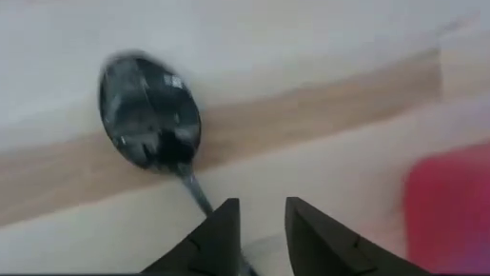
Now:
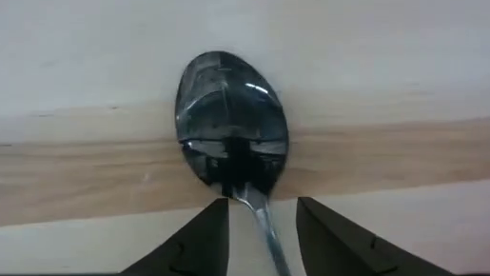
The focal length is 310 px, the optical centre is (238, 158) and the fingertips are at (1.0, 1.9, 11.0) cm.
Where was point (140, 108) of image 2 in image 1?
[68, 109]
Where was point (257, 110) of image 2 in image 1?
[174, 101]
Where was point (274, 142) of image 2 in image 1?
[190, 124]
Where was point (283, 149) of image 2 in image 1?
[197, 128]
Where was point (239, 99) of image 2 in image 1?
[158, 94]
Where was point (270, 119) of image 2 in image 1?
[185, 106]
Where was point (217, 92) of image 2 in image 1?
[139, 92]
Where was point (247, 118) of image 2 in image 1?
[167, 109]
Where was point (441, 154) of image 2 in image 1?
[332, 108]
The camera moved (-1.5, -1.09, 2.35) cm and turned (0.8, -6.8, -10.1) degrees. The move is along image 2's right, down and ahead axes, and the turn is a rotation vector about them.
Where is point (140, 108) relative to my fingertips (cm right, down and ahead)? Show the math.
Same point in image 1: (68, 109)
Lens distortion: small
With the camera's turn undone = (68, 109) rotated by (-0.8, 6.8, 10.1) degrees = (123, 92)
Shift in x = 123 - 140 = -17 px
Pixels from centre = 123 - 238 = -115 px
Depth = (focal length × move right - pixels from centre × move ahead) / shift = (310 × (-1.5) - (-115) × 2.35) / (-17) = (-465 - (-270.25)) / (-17) = -194.75 / (-17) = 11.5 cm
Right of the camera = (x - centre x) × depth / focal length = (140 - 238) × 11.5 / 310 = -3.6 cm
Down from the camera = (y - centre y) × depth / focal length = (108 - 158) × 11.5 / 310 = -1.9 cm
From the fingertips = (right, down, depth) - fingertips = (-3.6, -1.9, 11.5) - (1.0, 1.9, 11.0) = (-4.6, -3.8, 0.5) cm
Between the fingers? no
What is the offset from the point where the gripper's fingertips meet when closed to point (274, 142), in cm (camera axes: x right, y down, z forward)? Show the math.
Same point in image 1: (190, 124)
Lens distortion: small
With the camera's turn undone = (190, 124) rotated by (-0.8, 6.8, 10.1) degrees = (233, 124)
Shift in x = 233 - 274 = -41 px
Pixels from centre = 233 - 238 = -5 px
Depth = (focal length × move right - pixels from centre × move ahead) / shift = (310 × (-1.5) - (-5) × 2.35) / (-41) = (-465 - (-11.75)) / (-41) = -453.25 / (-41) = 11.1 cm
Right of the camera = (x - centre x) × depth / focal length = (274 - 238) × 11.1 / 310 = 1.3 cm
Down from the camera = (y - centre y) × depth / focal length = (142 - 158) × 11.1 / 310 = -0.6 cm
From the fingertips = (right, down, depth) - fingertips = (1.3, -0.6, 11.1) - (1.0, 1.9, 11.0) = (0.3, -2.5, 0.1) cm
Between the fingers? no
